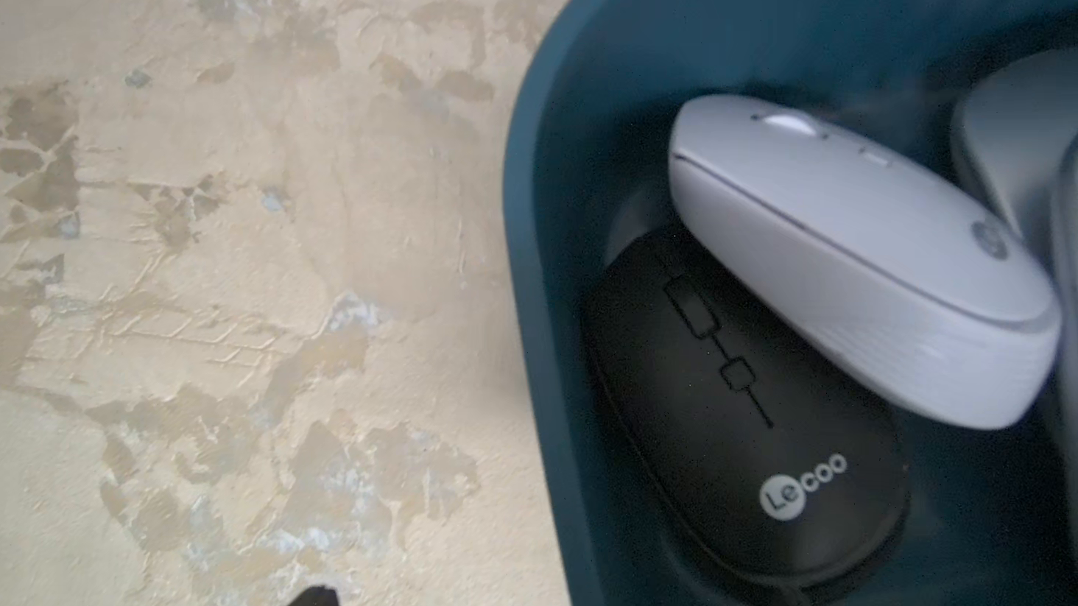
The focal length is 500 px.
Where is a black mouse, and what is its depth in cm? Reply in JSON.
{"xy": [742, 421], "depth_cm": 11.6}
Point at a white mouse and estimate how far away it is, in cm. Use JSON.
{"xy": [864, 261], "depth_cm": 9.7}
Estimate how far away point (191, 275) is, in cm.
17.1
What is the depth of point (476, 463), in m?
0.155
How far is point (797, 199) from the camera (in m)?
0.103
